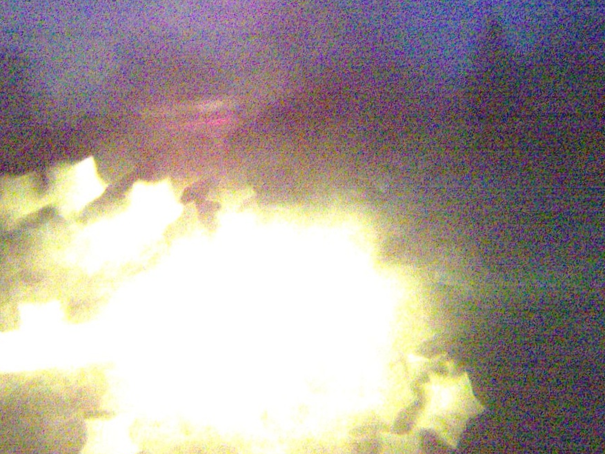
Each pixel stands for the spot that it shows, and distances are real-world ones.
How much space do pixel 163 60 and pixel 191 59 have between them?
69 centimetres

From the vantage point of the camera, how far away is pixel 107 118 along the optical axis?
1429 cm

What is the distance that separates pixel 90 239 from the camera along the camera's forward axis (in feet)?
32.4

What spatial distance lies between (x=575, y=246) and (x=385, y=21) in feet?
37.3

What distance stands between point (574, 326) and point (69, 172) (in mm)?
9017

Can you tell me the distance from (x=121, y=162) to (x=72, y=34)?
4.71m

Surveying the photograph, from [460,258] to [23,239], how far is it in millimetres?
6750

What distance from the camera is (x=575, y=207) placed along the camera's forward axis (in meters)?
5.71

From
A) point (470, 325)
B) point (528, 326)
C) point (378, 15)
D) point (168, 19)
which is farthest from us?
point (378, 15)

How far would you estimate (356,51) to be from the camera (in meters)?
15.6

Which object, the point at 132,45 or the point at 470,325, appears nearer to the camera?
the point at 470,325

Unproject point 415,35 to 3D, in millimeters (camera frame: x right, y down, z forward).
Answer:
(2714, -4502, 16712)

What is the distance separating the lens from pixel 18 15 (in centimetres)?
1318

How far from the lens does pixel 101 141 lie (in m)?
12.1

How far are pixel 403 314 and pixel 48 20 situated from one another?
39.0ft

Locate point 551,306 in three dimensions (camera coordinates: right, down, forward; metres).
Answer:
(1.74, 0.52, 5.16)

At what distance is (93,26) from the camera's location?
14263 mm

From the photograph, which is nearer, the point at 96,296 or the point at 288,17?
the point at 96,296

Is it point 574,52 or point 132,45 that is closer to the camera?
point 132,45

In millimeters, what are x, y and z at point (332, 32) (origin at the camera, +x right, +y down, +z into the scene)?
(667, -4285, 15515)

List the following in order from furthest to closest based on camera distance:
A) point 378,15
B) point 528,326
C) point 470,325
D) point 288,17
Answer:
point 288,17
point 378,15
point 528,326
point 470,325

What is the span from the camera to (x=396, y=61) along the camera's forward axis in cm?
1673

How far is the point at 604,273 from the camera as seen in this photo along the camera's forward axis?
5.55m
